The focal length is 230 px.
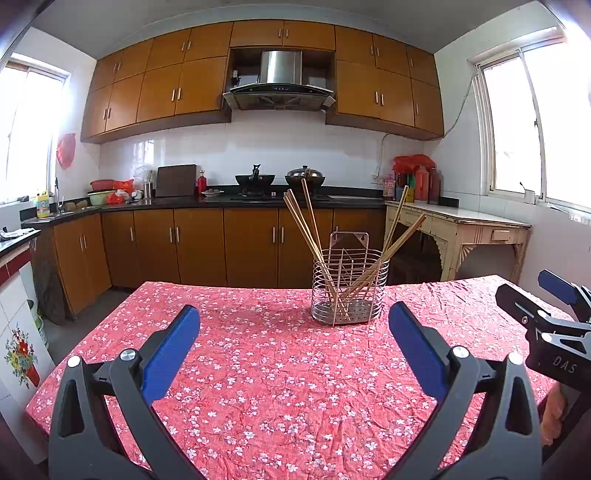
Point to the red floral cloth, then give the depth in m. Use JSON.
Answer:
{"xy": [280, 388], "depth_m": 0.260}

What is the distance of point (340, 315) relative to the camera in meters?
0.43

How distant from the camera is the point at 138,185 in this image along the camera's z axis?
179.5 cm

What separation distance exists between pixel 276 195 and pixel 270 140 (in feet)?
2.06

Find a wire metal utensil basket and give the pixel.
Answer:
[348,292]

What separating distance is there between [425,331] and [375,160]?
2.24m

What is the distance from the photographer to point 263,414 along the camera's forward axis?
0.21 metres

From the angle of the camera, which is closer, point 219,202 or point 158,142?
point 219,202

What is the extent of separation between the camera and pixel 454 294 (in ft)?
1.70

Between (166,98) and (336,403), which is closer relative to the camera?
(336,403)

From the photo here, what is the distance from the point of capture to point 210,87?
1.41 metres

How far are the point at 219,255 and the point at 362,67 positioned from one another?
1933mm

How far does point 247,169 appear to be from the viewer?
6.419ft

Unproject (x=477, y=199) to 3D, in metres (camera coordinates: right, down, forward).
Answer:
(1.461, -0.327, 1.375)

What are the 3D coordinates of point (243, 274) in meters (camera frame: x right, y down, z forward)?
(-0.371, 0.244, 1.605)

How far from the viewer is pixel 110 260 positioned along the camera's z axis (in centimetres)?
147.8

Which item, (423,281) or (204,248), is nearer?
(423,281)

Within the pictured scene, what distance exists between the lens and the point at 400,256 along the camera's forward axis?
139.4 centimetres

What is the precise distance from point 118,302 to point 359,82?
2.65m
